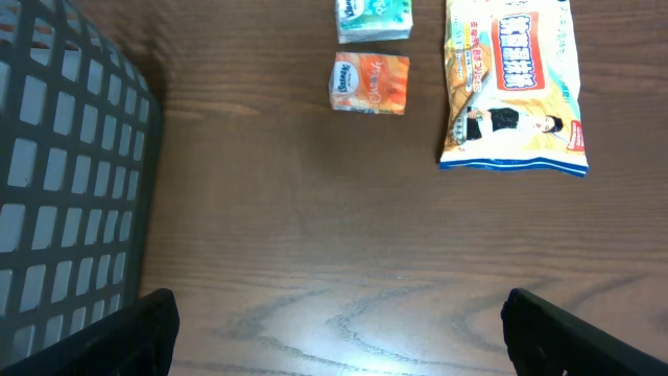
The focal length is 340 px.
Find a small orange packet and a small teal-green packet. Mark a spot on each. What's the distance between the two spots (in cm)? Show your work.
Small orange packet: at (370, 74), depth ≈ 32.8 cm
Small teal-green packet: at (372, 20), depth ≈ 33.3 cm
Gap across the image ≈ 5.6 cm
Depth gap = 33.3 − 32.8 = 0.5 cm
Distance = √(gap across the image² + depth gap²) = √(5.6² + 0.5²) = 5.6 cm
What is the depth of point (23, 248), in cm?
19.1
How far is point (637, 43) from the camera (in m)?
0.346
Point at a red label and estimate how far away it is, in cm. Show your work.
Position in the image: (520, 77)
Edge pixels: (495, 55), (538, 50)
Apparent size = √((538 − 495)² + (55 − 50)²) = 43 px
Physical size ≈ 4.0 cm
Depth = focal length × physical size / apparent size = 340 × 4.0 / 43 = 31.6 cm
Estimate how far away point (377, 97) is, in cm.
32.6
